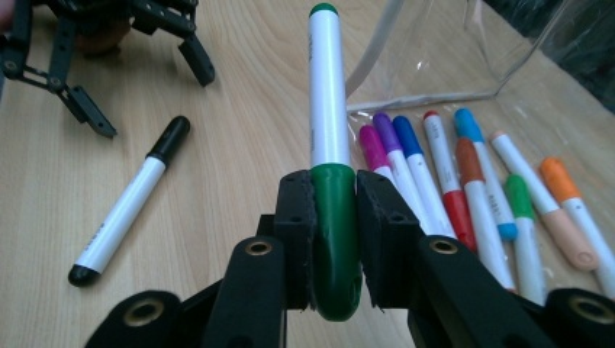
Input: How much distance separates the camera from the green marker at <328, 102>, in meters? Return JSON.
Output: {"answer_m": 0.126}
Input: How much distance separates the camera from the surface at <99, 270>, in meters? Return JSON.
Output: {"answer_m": 0.181}
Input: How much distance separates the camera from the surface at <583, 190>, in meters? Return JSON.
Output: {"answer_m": 0.288}
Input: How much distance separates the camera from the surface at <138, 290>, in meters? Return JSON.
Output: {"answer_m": 0.187}
